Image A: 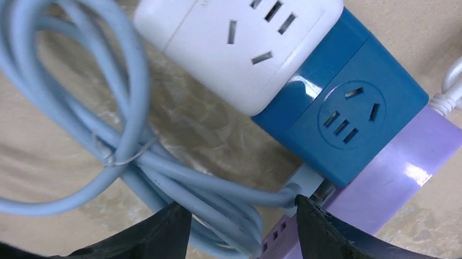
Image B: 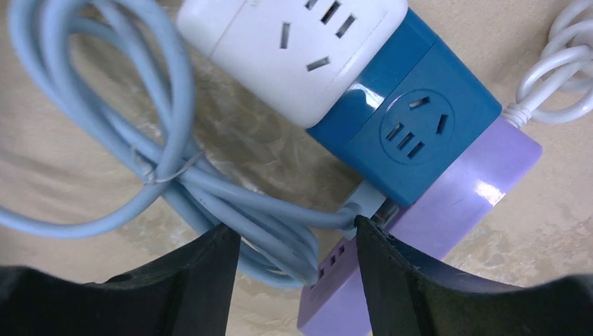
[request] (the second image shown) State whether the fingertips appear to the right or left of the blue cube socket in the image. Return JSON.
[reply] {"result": "left"}
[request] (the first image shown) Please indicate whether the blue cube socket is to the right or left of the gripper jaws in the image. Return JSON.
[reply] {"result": "right"}
